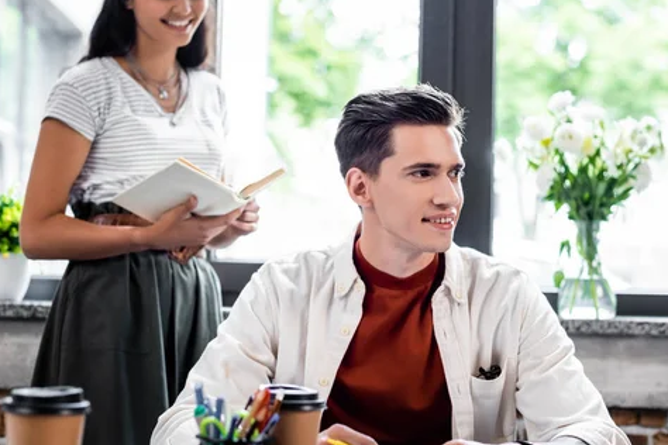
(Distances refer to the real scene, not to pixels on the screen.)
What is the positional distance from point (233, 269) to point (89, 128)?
89cm

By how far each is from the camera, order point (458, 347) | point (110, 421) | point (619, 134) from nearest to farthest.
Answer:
point (458, 347), point (110, 421), point (619, 134)

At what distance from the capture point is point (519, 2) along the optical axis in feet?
10.0

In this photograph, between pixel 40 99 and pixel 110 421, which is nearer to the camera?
pixel 110 421

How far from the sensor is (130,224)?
2266mm

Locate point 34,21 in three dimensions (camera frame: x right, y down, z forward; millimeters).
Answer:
(-891, -597, 3171)

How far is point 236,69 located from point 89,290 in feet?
3.58

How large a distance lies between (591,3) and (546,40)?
0.16m

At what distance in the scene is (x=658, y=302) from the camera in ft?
9.68

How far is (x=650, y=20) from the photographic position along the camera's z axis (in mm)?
3030

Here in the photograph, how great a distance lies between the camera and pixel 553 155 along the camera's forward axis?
274 centimetres

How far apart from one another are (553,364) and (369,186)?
1.54 feet

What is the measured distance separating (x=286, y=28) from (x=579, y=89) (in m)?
0.86

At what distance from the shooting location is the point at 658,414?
2.76m

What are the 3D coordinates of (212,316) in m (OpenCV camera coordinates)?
(-0.27, 0.21, 2.39)

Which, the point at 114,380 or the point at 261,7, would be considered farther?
the point at 261,7

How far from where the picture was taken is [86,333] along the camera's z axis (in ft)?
7.29

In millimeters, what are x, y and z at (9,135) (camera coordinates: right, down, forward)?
(-962, -257, 3157)

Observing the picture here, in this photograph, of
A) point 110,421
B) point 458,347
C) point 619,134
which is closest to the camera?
point 458,347

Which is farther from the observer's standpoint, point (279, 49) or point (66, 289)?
point (279, 49)

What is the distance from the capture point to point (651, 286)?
3.01 meters

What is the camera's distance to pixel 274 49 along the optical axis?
311cm

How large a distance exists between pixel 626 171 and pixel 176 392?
1254 millimetres
